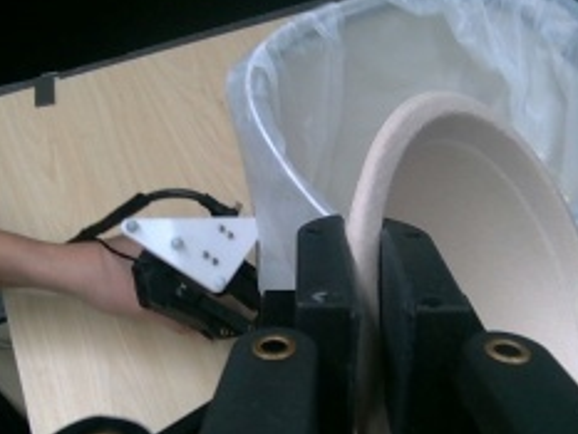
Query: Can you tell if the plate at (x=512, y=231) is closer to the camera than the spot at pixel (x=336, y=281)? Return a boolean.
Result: False
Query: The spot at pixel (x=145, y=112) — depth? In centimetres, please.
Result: Approximately 61 centimetres.
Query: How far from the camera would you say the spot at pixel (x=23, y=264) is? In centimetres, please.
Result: Approximately 39 centimetres.
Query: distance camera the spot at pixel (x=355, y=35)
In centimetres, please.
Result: Approximately 33 centimetres.
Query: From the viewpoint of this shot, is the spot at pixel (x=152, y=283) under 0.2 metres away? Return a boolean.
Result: False
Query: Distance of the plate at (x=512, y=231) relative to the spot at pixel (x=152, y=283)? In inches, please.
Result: Approximately 10 inches.
